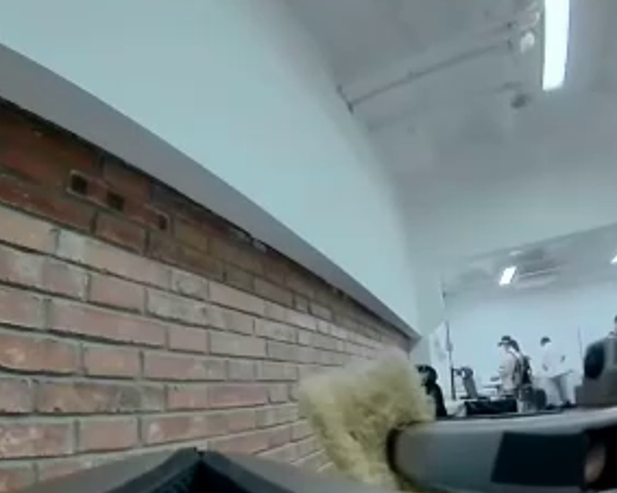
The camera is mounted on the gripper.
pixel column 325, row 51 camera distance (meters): 2.37
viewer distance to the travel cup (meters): Not visible
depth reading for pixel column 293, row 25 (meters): 1.78
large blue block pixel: Not in the image
